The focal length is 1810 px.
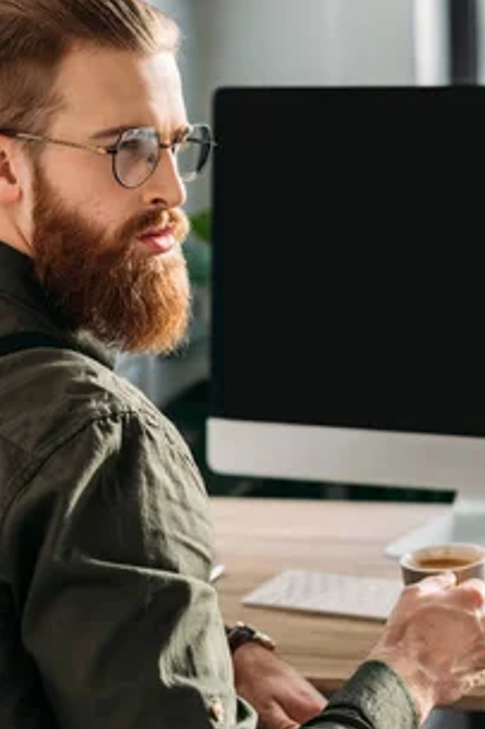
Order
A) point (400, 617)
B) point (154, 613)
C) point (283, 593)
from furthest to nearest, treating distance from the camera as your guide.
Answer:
point (283, 593) > point (400, 617) > point (154, 613)

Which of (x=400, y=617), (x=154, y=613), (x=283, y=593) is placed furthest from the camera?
(x=283, y=593)

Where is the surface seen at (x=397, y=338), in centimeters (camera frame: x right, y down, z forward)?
(16, -3, 183)

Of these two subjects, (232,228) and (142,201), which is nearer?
(142,201)

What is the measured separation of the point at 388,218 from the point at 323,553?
1.19 ft

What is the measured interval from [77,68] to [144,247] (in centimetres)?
14

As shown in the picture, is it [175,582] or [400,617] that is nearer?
[175,582]

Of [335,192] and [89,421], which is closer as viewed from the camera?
[89,421]

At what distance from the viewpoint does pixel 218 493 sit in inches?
100.0

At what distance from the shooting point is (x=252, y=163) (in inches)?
74.0

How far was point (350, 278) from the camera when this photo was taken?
184cm

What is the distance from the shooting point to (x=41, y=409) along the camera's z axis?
3.59 ft

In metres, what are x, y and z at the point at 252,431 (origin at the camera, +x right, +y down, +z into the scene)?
(0.01, 0.07, 1.91)

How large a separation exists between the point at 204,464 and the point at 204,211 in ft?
1.39

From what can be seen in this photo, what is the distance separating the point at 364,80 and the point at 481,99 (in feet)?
3.53

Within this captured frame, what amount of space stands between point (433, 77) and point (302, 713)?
1.63m

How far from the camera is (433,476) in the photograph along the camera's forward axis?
183cm

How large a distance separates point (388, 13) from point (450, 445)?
116cm

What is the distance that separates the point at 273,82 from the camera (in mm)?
2864

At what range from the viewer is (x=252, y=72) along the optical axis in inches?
114

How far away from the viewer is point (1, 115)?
1.19 metres

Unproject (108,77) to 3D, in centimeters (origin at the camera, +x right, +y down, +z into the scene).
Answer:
(-9, -19, 120)

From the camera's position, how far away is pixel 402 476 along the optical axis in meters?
1.85
